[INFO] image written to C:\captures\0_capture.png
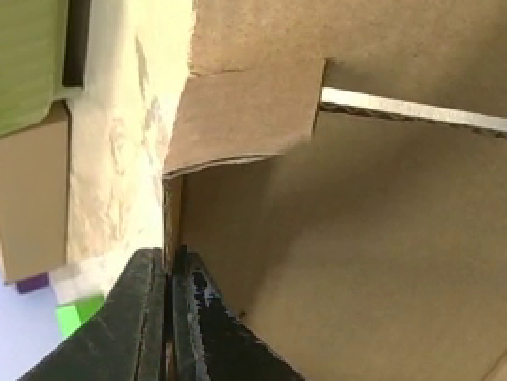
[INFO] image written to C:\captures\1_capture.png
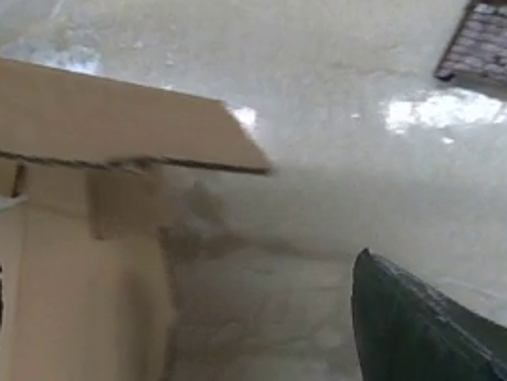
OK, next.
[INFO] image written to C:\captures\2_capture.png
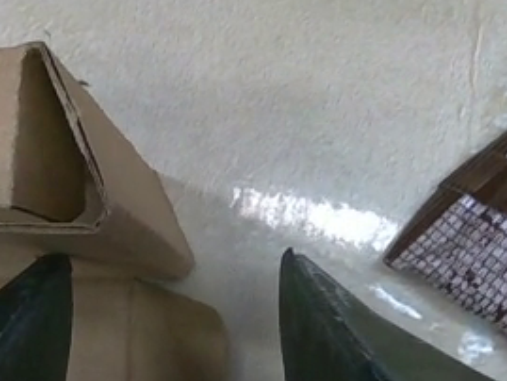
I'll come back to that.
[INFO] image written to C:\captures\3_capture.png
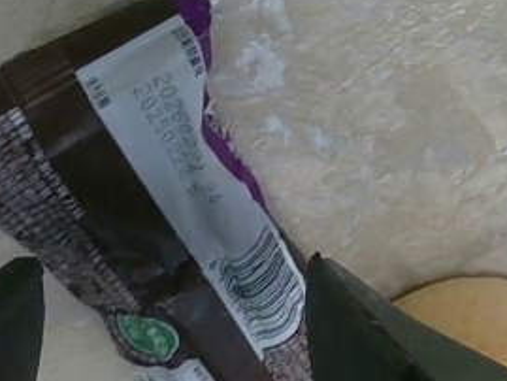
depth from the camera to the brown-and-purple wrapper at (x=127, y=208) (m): 0.14
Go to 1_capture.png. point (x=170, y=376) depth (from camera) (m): 0.24
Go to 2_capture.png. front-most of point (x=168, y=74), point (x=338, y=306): point (x=338, y=306)
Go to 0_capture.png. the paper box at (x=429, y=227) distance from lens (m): 0.14
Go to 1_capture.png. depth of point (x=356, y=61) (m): 0.23
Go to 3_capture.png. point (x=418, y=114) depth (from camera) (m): 0.18
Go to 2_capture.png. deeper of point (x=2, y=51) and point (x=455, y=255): point (x=455, y=255)
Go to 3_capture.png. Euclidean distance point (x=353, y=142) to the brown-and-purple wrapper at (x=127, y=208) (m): 0.07
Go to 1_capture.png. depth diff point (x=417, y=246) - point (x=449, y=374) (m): 0.13
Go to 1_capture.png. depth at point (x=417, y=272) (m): 0.22
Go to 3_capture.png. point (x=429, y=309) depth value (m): 0.21
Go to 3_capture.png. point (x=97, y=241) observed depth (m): 0.14
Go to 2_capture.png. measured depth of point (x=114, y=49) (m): 0.19
